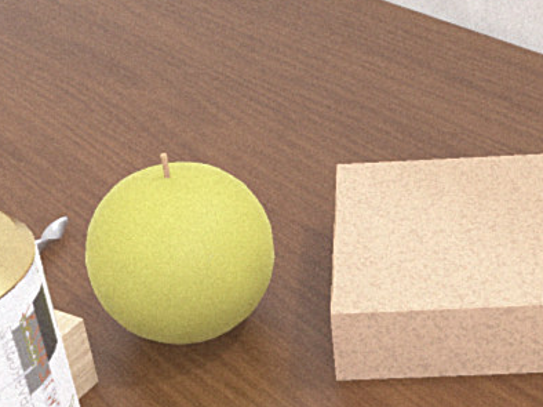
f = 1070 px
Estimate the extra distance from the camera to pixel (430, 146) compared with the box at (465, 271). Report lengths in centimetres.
approximately 16.8 cm
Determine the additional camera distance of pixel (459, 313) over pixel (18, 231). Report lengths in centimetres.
approximately 9.2 cm
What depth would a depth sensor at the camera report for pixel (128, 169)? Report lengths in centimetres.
approximately 60.6 cm
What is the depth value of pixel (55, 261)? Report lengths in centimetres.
approximately 52.9 cm
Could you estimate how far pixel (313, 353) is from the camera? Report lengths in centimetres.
approximately 44.5 cm
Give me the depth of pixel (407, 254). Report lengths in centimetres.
approximately 44.0 cm
